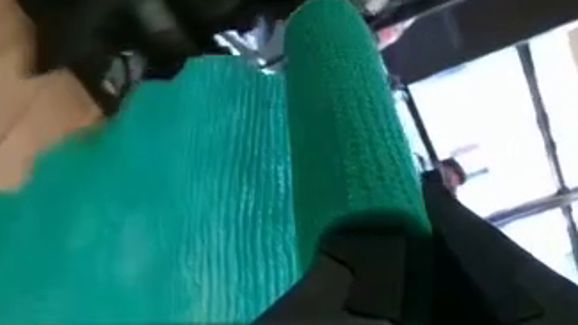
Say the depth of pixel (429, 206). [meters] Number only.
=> 0.092
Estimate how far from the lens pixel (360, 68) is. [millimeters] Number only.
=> 116
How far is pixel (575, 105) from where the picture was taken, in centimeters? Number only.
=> 347.8
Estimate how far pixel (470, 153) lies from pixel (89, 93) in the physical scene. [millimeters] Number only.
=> 3452
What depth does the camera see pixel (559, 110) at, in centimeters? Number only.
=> 351.7
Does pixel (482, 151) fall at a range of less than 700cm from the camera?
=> yes
